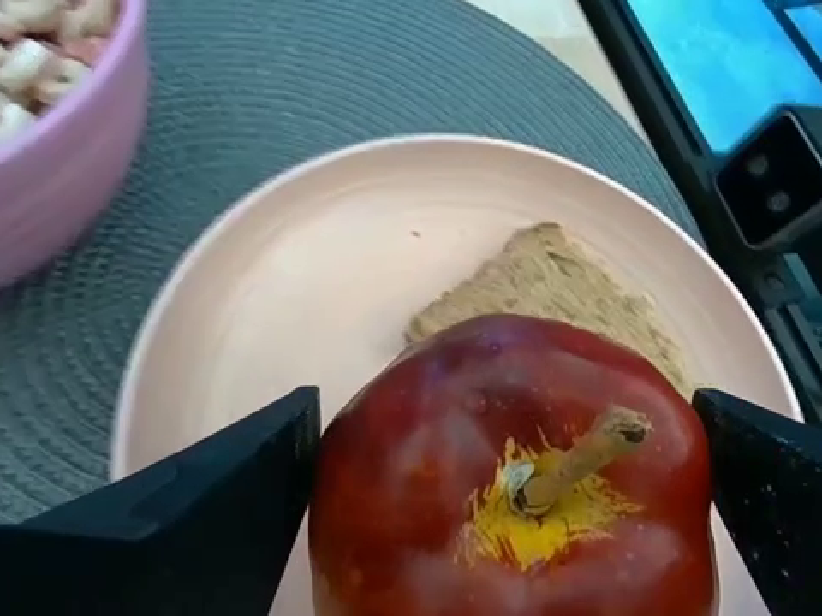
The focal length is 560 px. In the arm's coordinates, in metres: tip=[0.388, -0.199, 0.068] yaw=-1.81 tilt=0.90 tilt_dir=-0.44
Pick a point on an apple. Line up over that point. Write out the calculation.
Apple: at (509, 462)
Going straight down, the gripper lands at: (504, 410)
Offset right in the picture ≈ -0.007 m
Offset up in the picture ≈ -0.017 m
Picture right, in the arm's axes = (cos(yaw), sin(yaw)) = (cos(-1.81), sin(-1.81)) = (-0.237, -0.972)
Picture up, in the arm's axes = (-sin(yaw), cos(yaw)) = (0.972, -0.237)
Move = offset right · picture right + offset up · picture up = -0.007 · (-0.237, -0.972) + (-0.017) · (0.972, -0.237) = (-0.015, 0.011) m
New position = tip + move = (0.388, -0.199) + (-0.015, 0.011) = (0.373, -0.188) m
Length of the move = √((-0.015)² + 0.011²) = 0.019 m
Lined up already (within 0.02 m)? 0.019 < 0.02, so yes
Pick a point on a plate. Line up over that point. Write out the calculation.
Plate: at (297, 276)
Going straight down, the gripper lands at: (504, 410)
Offset right in the picture ≈ -0.049 m
Offset up in the picture ≈ 0.061 m
Picture right, in the arm's axes = (cos(yaw), sin(yaw)) = (cos(-1.81), sin(-1.81)) = (-0.237, -0.972)
Picture up, in the arm's axes = (-sin(yaw), cos(yaw)) = (0.972, -0.237)
Move = offset right · picture right + offset up · picture up = -0.049 · (-0.237, -0.972) + 0.061 · (0.972, -0.237) = (0.071, 0.033) m
New position = tip + move = (0.388, -0.199) + (0.071, 0.033) = (0.459, -0.166) m
Length of the move = √(0.071² + 0.033²) = 0.078 m
Lined up already (within 0.02 m)? 0.078 ≥ 0.02, so no
